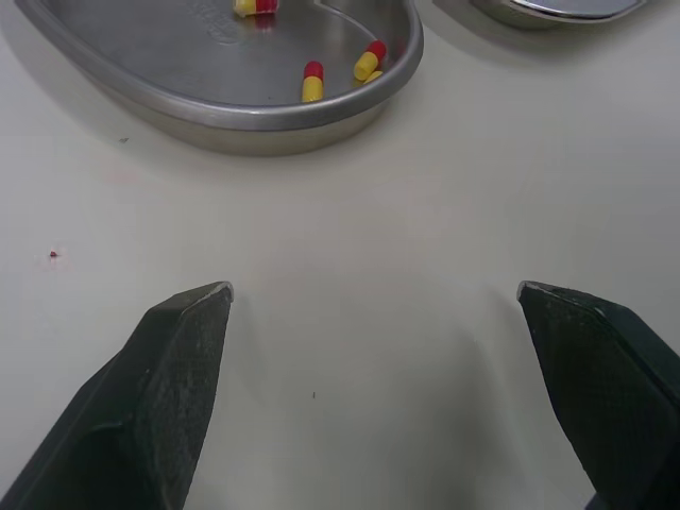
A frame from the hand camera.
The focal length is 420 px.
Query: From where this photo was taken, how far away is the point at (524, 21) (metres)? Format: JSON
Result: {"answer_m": 0.183}
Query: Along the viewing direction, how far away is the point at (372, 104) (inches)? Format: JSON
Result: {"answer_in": 5.2}
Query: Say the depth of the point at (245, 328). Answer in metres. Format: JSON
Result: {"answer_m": 0.106}
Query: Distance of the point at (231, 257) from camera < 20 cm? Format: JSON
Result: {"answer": true}
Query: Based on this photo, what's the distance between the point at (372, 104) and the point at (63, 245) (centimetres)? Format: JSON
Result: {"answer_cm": 9.7}
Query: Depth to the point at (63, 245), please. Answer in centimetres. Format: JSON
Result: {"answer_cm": 10.9}
